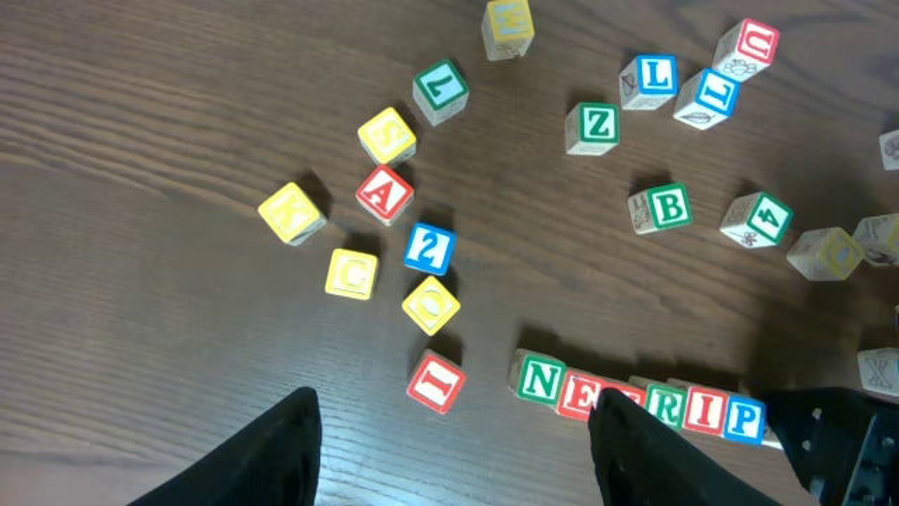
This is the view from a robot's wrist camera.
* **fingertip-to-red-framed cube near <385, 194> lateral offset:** Left by 45 millimetres
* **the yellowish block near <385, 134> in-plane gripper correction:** Left by 46 millimetres; up by 8 millimetres
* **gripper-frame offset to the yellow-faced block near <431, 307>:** Left by 14 millimetres; down by 95 millimetres; forward by 189 millimetres
